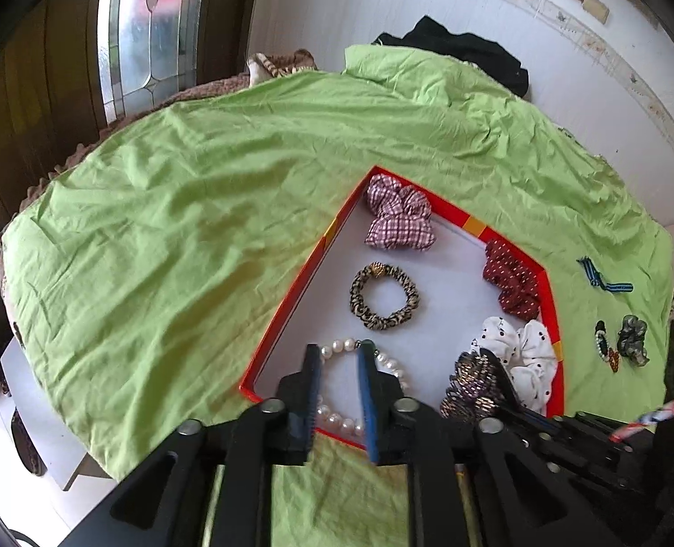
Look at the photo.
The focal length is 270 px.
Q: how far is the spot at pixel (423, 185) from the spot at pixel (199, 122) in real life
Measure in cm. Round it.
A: approx. 32 centimeters
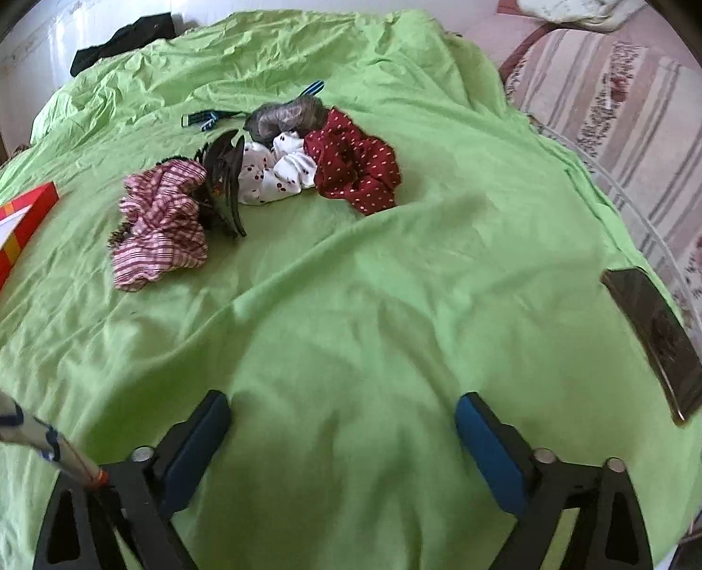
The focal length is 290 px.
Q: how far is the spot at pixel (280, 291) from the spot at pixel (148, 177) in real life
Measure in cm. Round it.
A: approx. 12 centimeters
